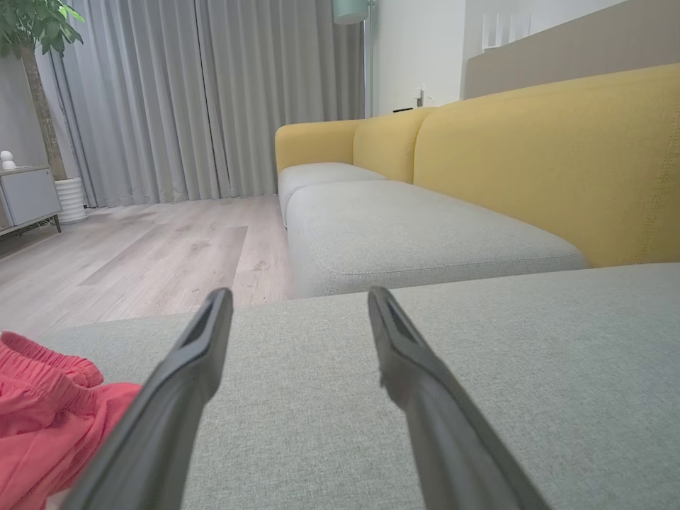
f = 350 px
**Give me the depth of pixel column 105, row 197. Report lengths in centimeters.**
About 326.3 cm

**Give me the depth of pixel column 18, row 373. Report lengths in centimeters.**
About 17.1 cm

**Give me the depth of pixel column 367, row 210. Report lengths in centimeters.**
About 98.8 cm

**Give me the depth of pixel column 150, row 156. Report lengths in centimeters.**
About 326.0 cm

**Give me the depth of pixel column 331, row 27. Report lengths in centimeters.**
About 327.9 cm

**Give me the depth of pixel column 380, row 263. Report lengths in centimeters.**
About 67.0 cm

